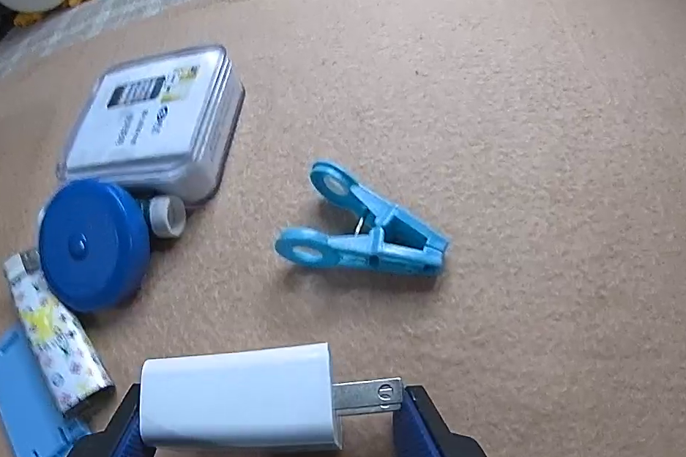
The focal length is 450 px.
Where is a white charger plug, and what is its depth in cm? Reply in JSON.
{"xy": [237, 404], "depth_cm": 9.9}
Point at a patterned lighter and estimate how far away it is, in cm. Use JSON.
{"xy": [56, 331], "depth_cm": 15.7}
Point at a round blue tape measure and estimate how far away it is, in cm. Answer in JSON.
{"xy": [94, 244], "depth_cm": 15.4}
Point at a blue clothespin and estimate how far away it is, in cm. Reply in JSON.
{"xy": [362, 236], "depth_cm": 13.3}
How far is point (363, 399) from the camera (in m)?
0.108
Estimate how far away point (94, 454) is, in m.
0.087
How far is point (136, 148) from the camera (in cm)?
16.4
